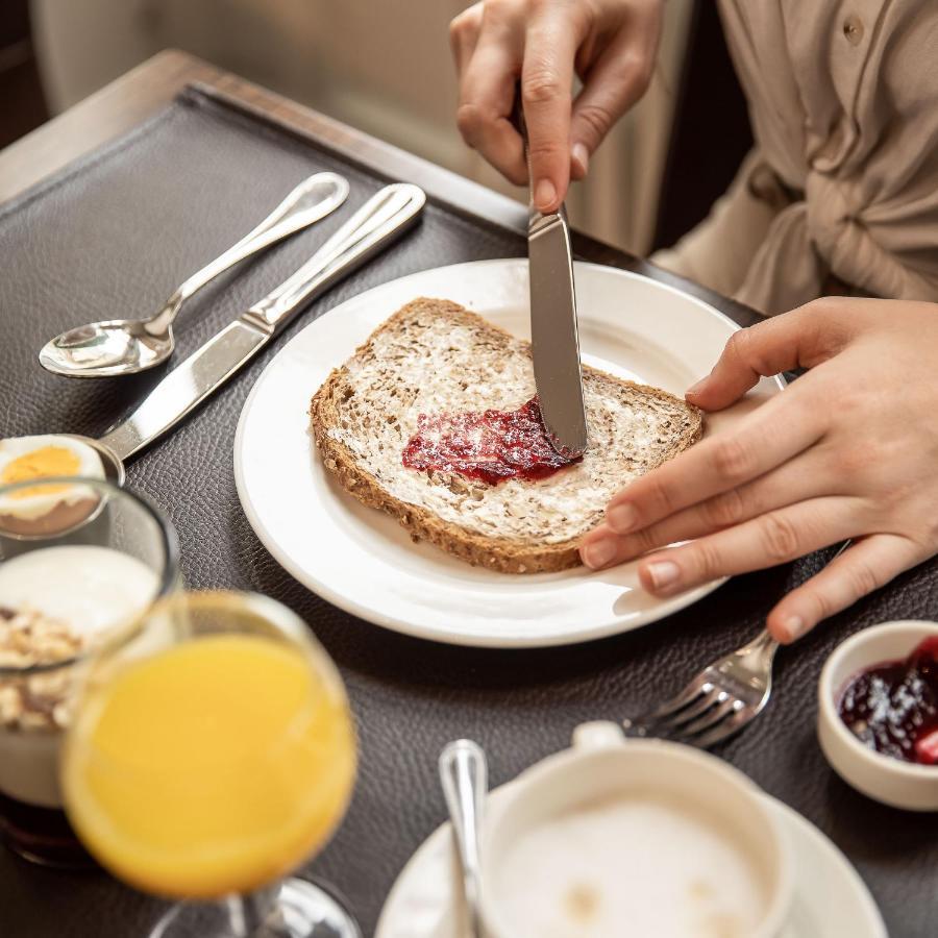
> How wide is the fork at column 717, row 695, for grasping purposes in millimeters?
I'd say 23 mm.
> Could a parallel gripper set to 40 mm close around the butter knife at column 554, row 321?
yep
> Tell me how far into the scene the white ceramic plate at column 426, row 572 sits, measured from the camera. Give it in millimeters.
Its depth is about 621 mm.
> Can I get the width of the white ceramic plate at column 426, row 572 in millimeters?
Somewhere near 195 mm.
